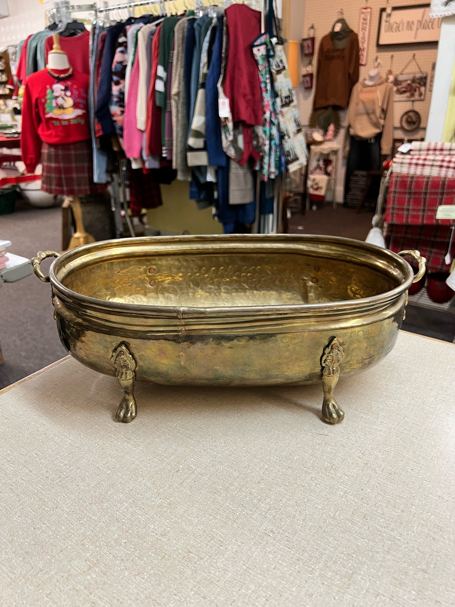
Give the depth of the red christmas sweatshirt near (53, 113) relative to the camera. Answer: 9.5 feet
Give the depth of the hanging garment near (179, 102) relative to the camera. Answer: 8.9 feet
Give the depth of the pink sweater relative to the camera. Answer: 9.2 feet
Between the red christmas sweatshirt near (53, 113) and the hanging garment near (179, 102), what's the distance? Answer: 2.1 feet
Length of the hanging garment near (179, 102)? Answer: 2.2 feet
